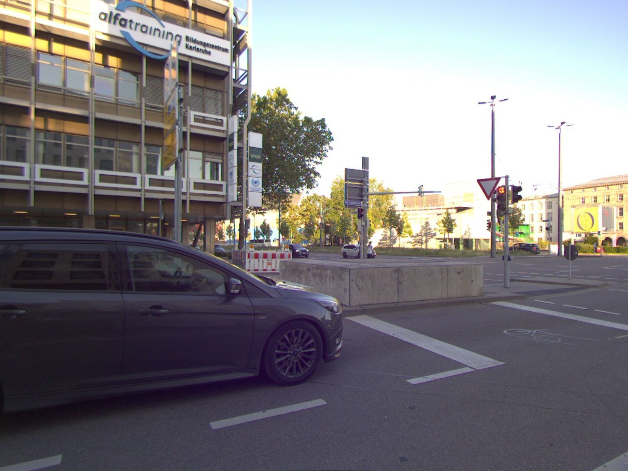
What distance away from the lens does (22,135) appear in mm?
21044

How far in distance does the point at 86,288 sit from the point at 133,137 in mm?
23058

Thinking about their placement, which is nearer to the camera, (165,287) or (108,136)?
(165,287)

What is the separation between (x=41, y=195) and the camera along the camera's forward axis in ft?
69.7

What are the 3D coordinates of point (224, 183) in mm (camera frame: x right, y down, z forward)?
(-5691, -3224, 25218)

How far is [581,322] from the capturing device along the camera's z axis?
6668 mm

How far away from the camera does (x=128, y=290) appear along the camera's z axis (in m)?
3.53

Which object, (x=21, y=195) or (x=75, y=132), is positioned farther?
(x=75, y=132)

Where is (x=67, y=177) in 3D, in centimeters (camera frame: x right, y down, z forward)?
(-1285, -290, 2095)

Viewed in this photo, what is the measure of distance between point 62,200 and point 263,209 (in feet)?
99.4

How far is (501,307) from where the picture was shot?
7857 millimetres

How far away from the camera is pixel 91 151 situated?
82.1 ft

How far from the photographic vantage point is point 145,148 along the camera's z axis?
25.9 m

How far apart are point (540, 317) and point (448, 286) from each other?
6.99 ft

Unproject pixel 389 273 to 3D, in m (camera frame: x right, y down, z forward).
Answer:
(1.59, 0.76, 8.06)

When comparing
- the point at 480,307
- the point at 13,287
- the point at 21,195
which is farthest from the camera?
the point at 21,195

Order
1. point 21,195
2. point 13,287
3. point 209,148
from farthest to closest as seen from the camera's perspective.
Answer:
point 209,148, point 21,195, point 13,287

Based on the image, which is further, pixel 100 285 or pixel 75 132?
pixel 75 132

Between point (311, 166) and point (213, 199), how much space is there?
635 inches

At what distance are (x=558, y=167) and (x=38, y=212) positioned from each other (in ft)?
161

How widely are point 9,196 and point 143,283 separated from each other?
71.1ft

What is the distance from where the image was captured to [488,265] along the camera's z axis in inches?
873

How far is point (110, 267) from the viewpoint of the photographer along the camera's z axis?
10.5 feet
